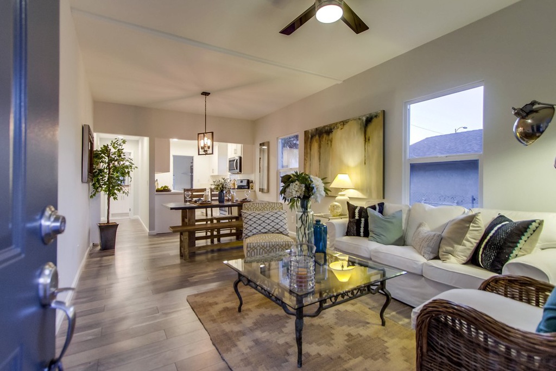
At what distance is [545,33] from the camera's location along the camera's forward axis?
234cm

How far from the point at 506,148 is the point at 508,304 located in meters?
1.83

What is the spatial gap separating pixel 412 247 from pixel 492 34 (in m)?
2.28

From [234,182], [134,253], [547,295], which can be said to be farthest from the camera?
[234,182]

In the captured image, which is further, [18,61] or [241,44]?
[241,44]

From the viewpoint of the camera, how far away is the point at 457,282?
2137 millimetres

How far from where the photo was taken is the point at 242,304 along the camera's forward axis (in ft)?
8.41

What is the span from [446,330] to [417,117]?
287cm

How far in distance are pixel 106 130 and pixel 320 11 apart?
5075 mm

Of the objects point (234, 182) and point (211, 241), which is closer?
point (211, 241)

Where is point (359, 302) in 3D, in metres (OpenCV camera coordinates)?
(0.80, 1.15, 2.62)

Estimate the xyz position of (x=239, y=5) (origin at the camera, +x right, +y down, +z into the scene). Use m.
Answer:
(-0.36, -1.69, 2.51)

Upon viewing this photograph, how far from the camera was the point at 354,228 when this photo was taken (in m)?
3.33

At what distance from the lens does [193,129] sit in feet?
20.7

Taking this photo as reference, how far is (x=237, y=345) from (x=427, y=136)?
123 inches

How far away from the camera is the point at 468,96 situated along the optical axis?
2951mm

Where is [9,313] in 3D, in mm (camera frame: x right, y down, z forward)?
(-412, 196, 411)

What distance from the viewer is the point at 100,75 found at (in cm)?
410

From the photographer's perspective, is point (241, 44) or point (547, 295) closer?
point (547, 295)

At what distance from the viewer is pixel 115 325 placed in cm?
221

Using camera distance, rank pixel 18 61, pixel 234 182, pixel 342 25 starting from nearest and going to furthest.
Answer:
pixel 18 61
pixel 342 25
pixel 234 182

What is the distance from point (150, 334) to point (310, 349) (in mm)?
1229

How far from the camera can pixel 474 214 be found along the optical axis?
2379 mm
